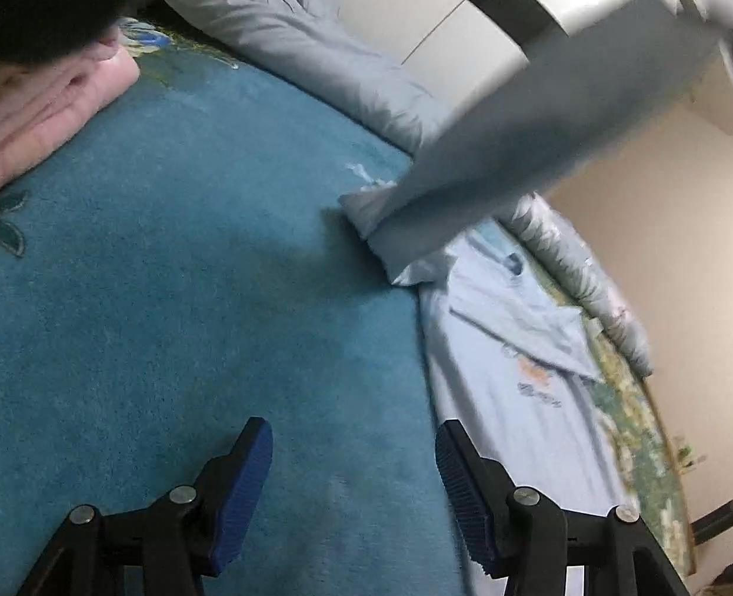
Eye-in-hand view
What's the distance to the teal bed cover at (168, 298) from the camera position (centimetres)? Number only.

13.5

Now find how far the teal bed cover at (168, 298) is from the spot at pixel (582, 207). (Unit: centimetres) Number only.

303.5

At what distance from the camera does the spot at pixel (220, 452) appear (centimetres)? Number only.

11.0

